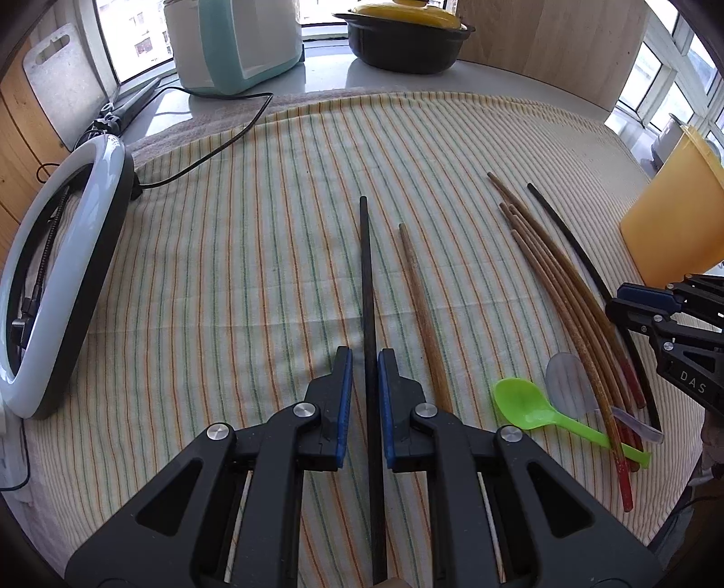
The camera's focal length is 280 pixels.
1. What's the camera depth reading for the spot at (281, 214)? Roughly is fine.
157 mm.
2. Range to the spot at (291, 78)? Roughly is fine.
253 mm.
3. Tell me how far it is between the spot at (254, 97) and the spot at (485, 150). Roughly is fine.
235 mm.
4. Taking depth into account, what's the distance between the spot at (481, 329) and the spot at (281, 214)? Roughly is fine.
130 mm.
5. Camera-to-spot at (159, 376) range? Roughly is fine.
111 mm.
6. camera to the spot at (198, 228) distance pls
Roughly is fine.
150 mm.
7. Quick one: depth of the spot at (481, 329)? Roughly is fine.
136 mm.
